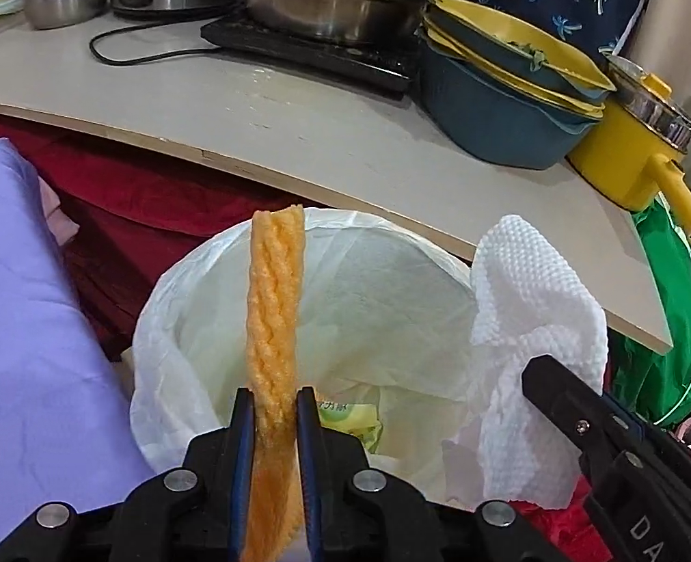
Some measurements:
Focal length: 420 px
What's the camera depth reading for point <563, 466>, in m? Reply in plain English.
From where the picture was taken, point <563, 466> is about 0.151 meters away.
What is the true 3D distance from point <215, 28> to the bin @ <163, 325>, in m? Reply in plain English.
Going straight from point <215, 28> to the bin @ <163, 325> covers 0.424 meters.
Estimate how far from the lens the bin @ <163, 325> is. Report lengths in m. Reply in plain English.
The picture puts the bin @ <163, 325> at a depth of 0.218 meters.
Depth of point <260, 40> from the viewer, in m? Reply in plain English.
The distance between the lens and point <260, 40> is 0.447 meters.
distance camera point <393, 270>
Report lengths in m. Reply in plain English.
The range from the camera to point <393, 270> is 0.354 meters.
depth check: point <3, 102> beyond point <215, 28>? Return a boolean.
false
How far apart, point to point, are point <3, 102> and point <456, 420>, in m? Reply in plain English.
The direct distance between point <3, 102> and point <456, 420> works out to 0.593 meters.
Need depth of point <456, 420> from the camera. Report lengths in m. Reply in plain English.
By my estimate, point <456, 420> is 0.321 meters from the camera.
